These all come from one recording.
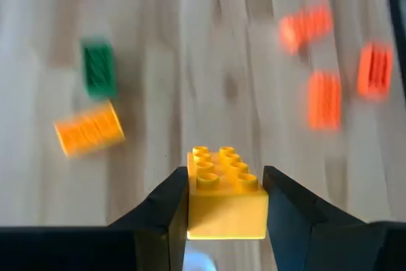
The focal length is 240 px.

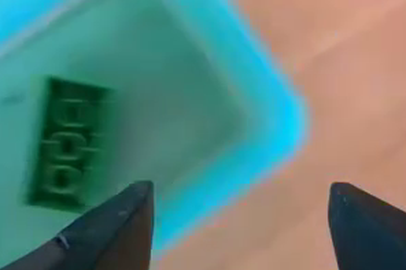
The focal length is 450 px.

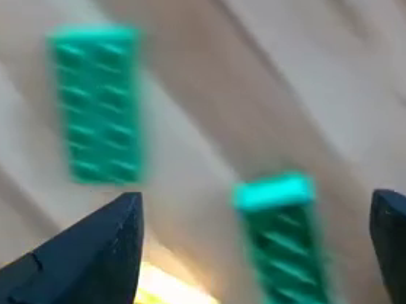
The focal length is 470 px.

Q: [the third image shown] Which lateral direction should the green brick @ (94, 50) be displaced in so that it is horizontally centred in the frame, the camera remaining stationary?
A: right
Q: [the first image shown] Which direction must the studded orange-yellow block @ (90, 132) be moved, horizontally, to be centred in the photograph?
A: right
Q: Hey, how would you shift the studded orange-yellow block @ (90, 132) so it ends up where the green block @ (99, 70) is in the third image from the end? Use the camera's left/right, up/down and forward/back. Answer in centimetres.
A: 0.4 to the right, 7.2 up and 1.5 forward
